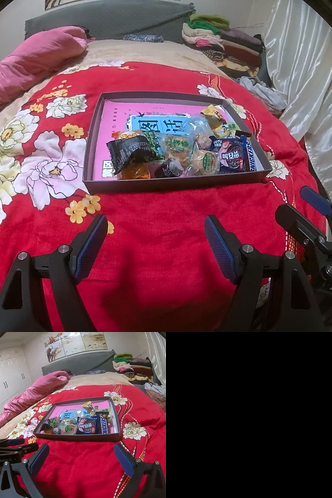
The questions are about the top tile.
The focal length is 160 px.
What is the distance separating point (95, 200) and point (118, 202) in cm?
2.7

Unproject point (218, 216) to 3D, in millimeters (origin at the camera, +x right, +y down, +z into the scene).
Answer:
(73, 69, 204)

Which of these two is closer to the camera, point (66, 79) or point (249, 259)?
point (249, 259)

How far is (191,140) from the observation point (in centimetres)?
24.1

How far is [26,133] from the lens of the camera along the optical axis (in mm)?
214

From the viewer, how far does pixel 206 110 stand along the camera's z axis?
261 mm

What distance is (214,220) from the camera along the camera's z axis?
10.4cm

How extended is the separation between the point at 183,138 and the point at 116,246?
0.582 feet

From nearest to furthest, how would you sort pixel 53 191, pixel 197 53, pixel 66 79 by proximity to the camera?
1. pixel 53 191
2. pixel 66 79
3. pixel 197 53

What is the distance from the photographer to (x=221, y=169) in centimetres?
21.8

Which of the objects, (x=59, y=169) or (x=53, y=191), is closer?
(x=53, y=191)

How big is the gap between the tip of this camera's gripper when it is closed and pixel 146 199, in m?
0.065

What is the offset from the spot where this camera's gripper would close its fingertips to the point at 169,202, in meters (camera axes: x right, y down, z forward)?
(0.012, 0.004, 0.068)

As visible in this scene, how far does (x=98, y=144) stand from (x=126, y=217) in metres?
0.129

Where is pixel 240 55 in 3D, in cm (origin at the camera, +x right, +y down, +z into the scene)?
(83.9, -122.9, 127.8)

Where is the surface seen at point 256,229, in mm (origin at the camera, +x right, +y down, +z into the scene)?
(138, 92, 195)

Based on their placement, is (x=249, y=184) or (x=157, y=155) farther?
(x=249, y=184)

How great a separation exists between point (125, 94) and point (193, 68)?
52.5 cm

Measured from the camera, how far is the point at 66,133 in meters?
0.231

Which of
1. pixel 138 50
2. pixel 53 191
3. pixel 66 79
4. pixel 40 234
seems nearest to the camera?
pixel 40 234

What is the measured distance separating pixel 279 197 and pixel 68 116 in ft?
1.388

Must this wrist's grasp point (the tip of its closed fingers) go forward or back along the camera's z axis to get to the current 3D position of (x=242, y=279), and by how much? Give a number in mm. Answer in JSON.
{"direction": "back", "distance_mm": 78}

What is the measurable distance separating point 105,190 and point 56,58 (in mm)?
731

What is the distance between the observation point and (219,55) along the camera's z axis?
4.117 ft

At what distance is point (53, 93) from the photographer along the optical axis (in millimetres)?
317

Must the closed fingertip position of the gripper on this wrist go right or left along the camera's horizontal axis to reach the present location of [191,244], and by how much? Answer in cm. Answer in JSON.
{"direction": "right", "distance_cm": 3.9}

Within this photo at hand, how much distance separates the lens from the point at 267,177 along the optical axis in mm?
256
